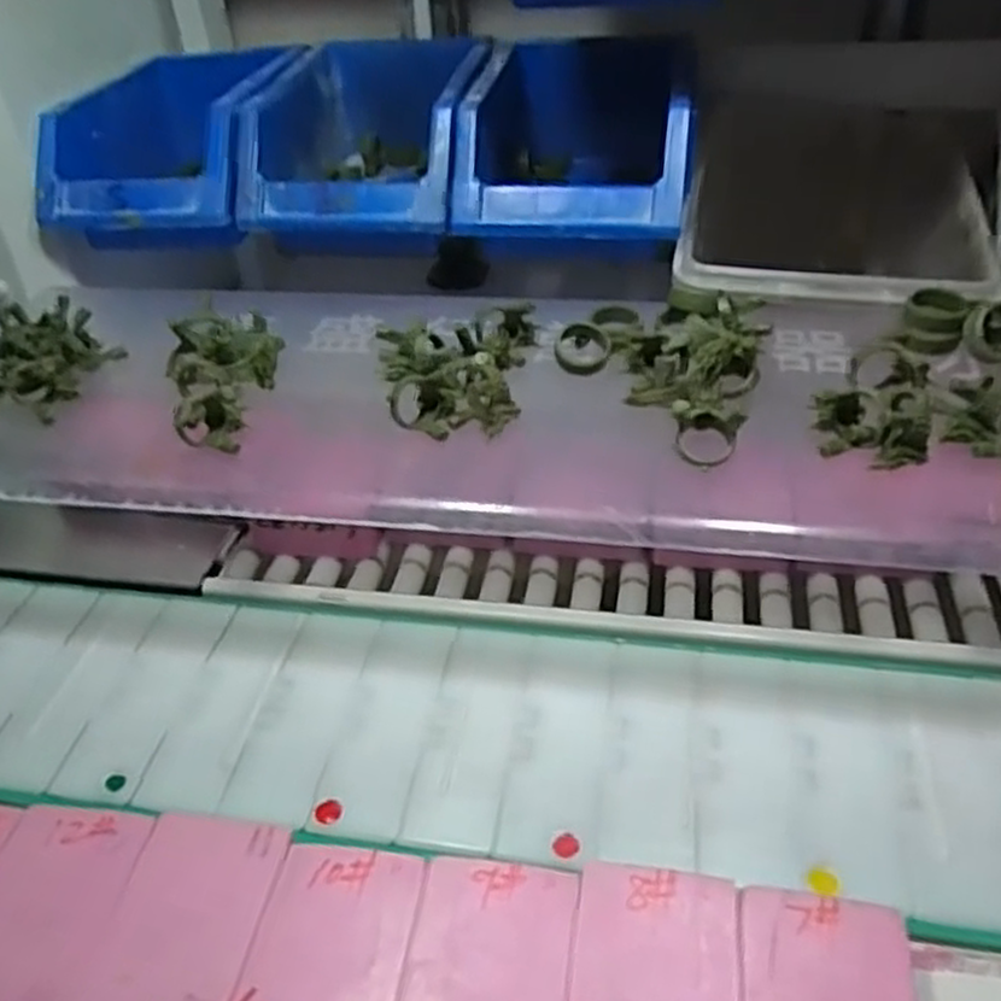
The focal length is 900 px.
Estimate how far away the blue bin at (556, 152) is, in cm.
51.8
